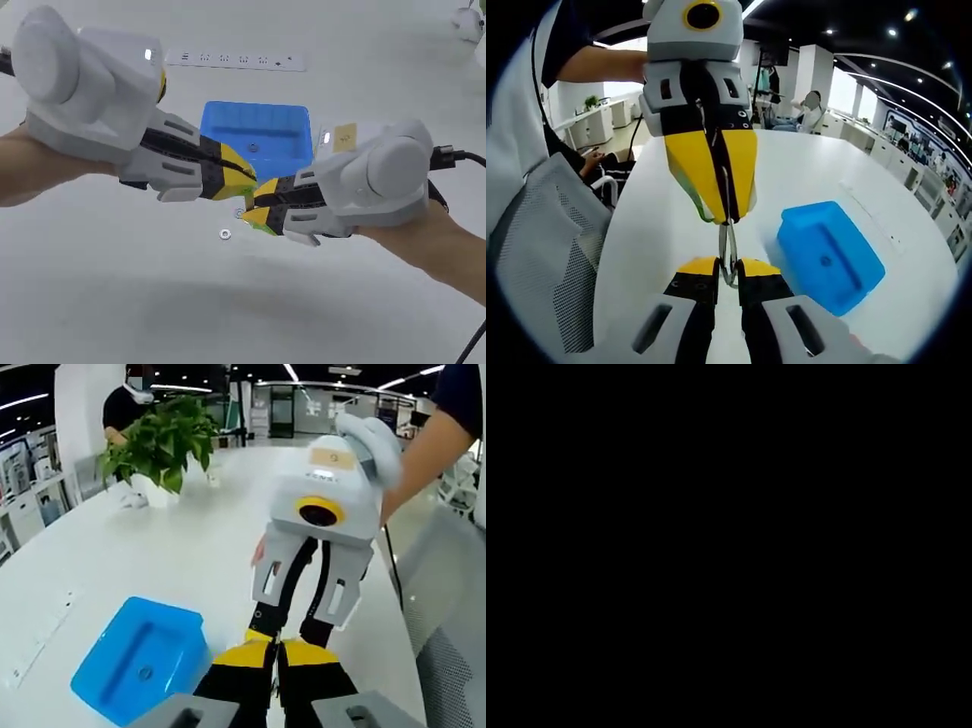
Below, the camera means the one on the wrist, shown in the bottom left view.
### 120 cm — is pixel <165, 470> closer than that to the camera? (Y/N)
Y

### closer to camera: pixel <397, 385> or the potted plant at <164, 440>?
the potted plant at <164, 440>

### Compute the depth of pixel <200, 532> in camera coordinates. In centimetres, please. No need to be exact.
55 cm

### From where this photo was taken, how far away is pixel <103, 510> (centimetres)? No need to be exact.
76 cm

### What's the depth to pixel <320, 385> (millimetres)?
4593 mm

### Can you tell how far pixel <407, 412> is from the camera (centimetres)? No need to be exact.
402 cm

